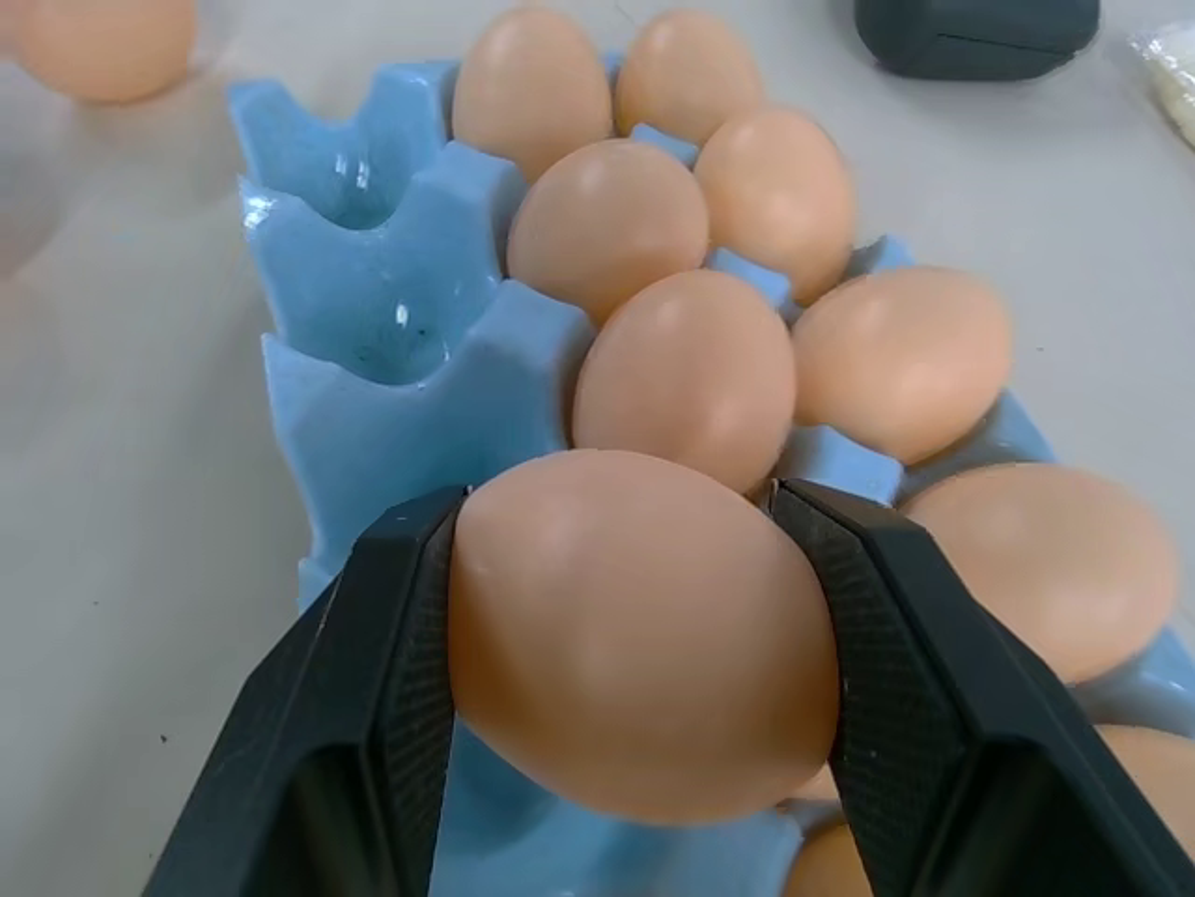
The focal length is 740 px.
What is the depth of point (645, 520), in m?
0.08
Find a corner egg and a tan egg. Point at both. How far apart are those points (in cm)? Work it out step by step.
Corner egg: at (686, 382), depth ≈ 12.3 cm
Tan egg: at (1052, 542), depth ≈ 12.2 cm
Gap across the image ≈ 6.7 cm
Depth gap = 12.3 − 12.2 = 0.1 cm
Distance = √(gap across the image² + depth gap²) = √(6.7² + 0.1²) = 6.7 cm
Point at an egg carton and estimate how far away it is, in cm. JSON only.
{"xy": [407, 228], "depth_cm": 16.2}
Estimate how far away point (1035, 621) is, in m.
0.12
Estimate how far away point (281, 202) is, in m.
0.15
